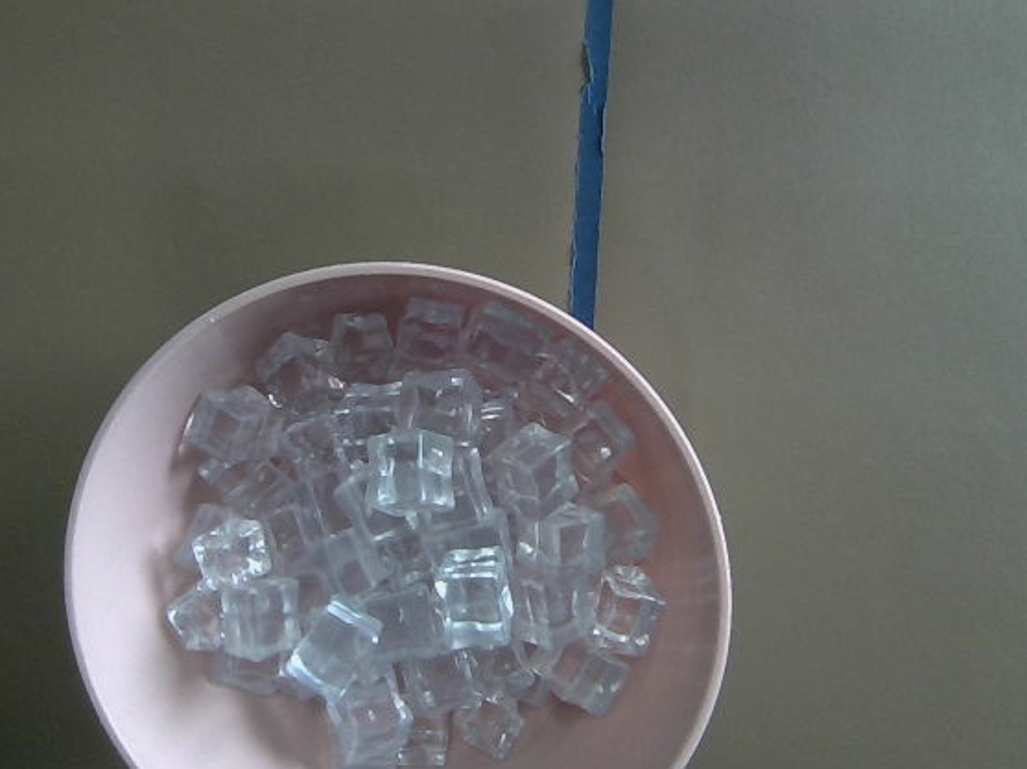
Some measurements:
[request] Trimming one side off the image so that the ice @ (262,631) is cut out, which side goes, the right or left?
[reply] left
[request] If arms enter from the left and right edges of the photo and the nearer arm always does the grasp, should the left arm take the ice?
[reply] yes
